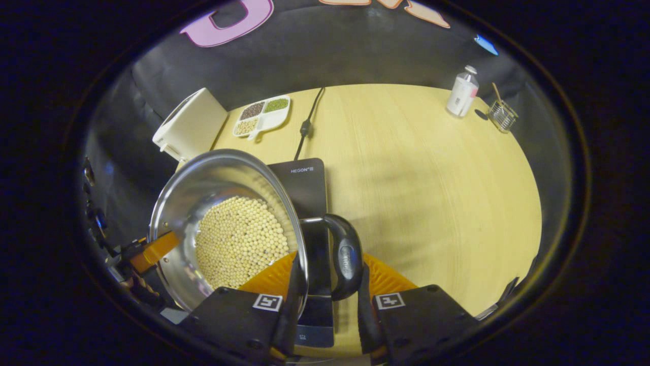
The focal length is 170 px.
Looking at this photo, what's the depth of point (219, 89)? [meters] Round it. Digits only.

0.35

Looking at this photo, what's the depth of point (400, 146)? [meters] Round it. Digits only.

0.28

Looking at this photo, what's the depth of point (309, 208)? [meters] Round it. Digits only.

0.21

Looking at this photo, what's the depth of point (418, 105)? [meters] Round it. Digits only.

0.33

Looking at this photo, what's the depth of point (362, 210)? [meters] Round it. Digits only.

0.24

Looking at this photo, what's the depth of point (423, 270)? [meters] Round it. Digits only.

0.18

